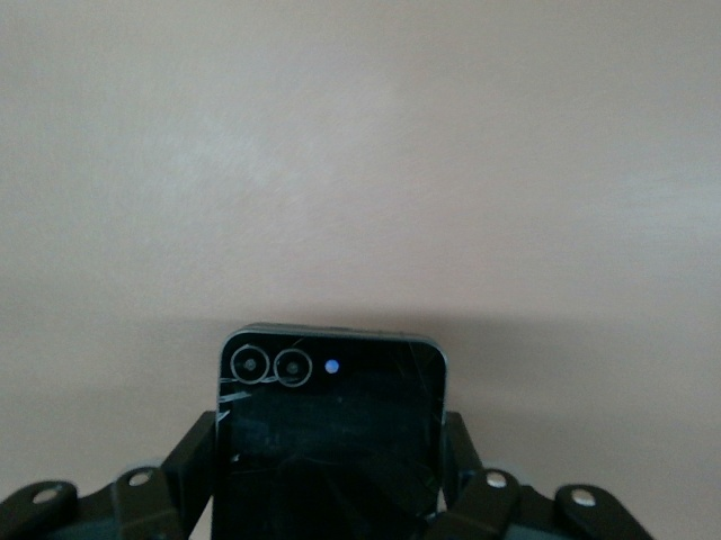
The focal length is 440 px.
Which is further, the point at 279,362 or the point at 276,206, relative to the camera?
the point at 276,206

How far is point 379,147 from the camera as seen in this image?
0.662 ft

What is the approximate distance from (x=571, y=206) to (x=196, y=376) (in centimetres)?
19.4

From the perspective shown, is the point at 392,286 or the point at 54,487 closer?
the point at 54,487

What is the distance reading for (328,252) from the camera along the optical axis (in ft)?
0.667

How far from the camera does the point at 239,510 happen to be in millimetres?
140

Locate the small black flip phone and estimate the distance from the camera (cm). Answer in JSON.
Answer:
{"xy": [329, 433], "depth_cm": 14.2}

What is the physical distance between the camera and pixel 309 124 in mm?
200

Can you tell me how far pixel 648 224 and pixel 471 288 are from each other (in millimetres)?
90

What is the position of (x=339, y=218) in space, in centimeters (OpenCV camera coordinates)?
(-1.1, -2.5, 20.3)

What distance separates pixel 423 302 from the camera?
20.5cm

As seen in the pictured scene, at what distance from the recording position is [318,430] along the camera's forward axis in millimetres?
142

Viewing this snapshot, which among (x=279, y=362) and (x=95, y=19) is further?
(x=95, y=19)

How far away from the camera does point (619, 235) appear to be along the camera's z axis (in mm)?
205

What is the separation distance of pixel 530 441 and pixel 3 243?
26.3cm

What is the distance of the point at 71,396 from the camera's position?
0.202 metres

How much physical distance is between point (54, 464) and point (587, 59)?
0.314 m

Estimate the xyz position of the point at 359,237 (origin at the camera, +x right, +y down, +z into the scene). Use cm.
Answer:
(-0.2, -1.6, 20.3)
